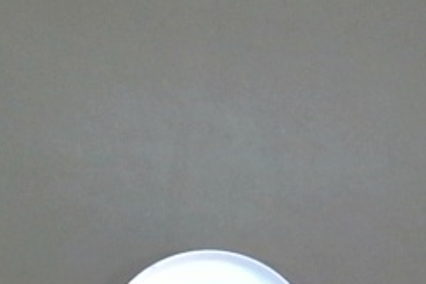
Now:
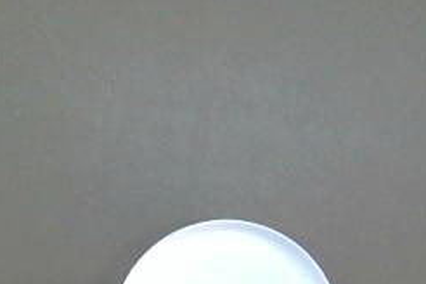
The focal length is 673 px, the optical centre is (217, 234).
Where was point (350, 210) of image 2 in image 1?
[329, 237]
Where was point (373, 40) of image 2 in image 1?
[346, 71]
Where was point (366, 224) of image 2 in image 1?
[344, 251]
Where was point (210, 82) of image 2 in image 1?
[188, 115]
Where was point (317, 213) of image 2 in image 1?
[296, 242]
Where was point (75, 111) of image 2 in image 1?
[56, 147]
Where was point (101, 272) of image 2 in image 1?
out of view
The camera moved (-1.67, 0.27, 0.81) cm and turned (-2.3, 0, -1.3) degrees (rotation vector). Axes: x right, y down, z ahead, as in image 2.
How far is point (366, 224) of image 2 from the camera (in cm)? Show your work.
Same point in image 1: (344, 251)
Lens distortion: small
Corrected for the turn = (344, 251) rotated by (2.3, 0, 1.3) degrees = (344, 227)
Disparity in x = 344 - 366 = -22 px
Pixels from centre = 344 - 217 = 127 px
Depth = (focal length · move right - pixels from centre · move ahead) / disparity = (673 · (-1.67) - 127 · 0.81) / (-22) = (-1123.91 - 102.87) / (-22) = -1226.78 / (-22) = 55.8 cm
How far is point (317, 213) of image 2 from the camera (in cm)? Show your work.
Same point in image 1: (296, 242)
Lens distortion: small
Corrected for the turn = (296, 242) rotated by (2.3, 0, 1.3) degrees = (296, 217)
Disparity in x = 296 - 317 = -21 px
Pixels from centre = 296 - 217 = 79 px
Depth = (focal length · move right - pixels from centre · move ahead) / disparity = (673 · (-1.67) - 79 · 0.81) / (-21) = (-1123.91 - 63.99) / (-21) = -1187.9 / (-21) = 56.6 cm
